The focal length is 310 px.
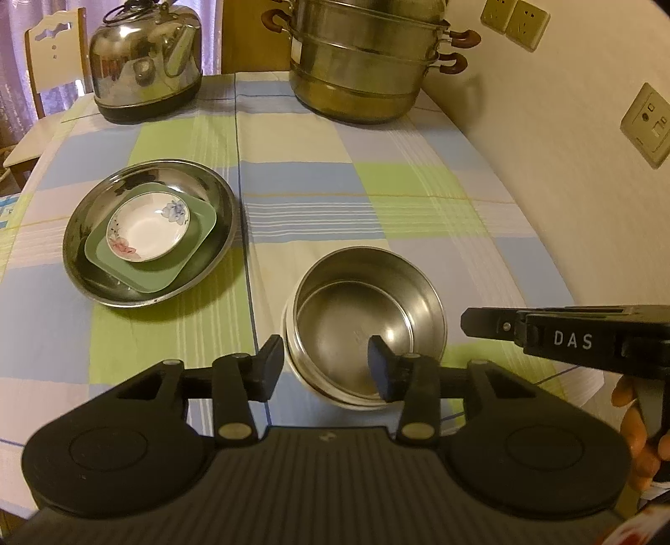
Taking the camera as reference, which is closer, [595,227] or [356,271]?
[356,271]

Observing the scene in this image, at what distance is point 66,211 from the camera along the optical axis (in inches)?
12.42

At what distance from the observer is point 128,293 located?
271 millimetres

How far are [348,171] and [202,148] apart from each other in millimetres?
225

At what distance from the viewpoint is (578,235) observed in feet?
1.220

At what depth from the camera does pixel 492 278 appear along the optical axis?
37.4 centimetres

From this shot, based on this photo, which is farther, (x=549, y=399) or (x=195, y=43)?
(x=195, y=43)

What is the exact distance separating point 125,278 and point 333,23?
45.5cm

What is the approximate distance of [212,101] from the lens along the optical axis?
50.7 cm

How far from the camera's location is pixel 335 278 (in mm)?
254

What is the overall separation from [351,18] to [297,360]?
0.465m

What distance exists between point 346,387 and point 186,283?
0.168 meters

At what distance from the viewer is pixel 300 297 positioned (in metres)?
0.224

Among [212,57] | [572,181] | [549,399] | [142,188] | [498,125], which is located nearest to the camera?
[549,399]

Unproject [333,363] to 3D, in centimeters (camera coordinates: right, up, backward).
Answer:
(0.4, -7.5, -23.4)

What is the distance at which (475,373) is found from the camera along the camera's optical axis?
0.084 m

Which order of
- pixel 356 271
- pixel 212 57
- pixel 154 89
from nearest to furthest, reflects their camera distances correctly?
pixel 356 271, pixel 154 89, pixel 212 57

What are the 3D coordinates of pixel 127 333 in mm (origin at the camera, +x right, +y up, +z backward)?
(-197, -67, -258)

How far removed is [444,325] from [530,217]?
39.2 cm

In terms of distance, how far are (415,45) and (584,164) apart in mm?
324

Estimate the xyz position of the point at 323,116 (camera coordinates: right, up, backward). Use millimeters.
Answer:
(-6, 270, -520)

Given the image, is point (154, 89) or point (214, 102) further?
point (214, 102)

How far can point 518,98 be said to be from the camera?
0.431 m
